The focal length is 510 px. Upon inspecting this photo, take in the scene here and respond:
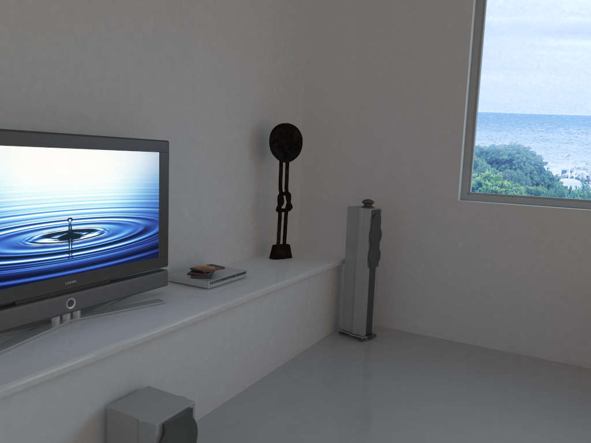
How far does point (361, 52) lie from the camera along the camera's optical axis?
179 inches

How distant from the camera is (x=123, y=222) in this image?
275 centimetres

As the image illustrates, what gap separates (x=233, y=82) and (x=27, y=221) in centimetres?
206

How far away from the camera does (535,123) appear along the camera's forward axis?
13.2ft

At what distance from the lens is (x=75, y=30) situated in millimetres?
2664

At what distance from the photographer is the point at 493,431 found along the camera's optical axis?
290cm

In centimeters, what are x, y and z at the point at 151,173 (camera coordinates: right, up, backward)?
(-82, 27, -290)

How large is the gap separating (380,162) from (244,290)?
1.94m

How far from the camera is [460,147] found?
4207 millimetres

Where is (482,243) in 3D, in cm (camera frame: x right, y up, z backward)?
(153, -18, -419)

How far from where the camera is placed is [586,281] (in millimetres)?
3847

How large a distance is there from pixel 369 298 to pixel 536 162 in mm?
1715

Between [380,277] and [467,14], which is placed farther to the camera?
[380,277]

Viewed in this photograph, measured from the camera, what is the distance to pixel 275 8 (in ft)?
14.1

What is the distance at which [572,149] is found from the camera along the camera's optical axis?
3926mm

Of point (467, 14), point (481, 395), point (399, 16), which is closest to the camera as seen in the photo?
point (481, 395)

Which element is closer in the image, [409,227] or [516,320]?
[516,320]

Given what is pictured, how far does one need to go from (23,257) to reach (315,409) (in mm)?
1831

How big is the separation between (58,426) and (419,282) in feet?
10.4

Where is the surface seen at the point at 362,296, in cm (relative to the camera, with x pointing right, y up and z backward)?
(56, -62, -424)

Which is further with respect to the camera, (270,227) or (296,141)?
(270,227)

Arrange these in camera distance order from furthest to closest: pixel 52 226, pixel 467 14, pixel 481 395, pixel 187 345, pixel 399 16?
pixel 399 16, pixel 467 14, pixel 481 395, pixel 187 345, pixel 52 226

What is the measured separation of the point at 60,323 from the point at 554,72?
3821 mm
